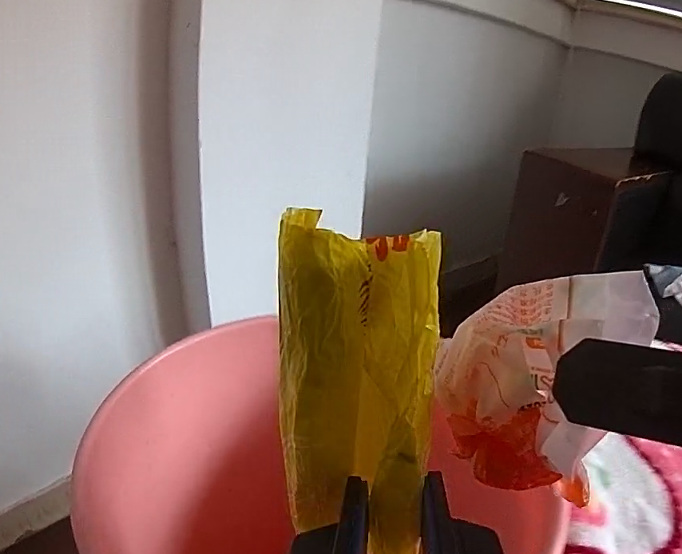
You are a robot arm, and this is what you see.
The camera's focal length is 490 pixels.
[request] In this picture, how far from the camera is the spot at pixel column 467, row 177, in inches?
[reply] 52.9
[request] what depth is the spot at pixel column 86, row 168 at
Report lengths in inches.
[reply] 23.4
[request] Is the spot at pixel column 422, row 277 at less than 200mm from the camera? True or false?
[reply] True
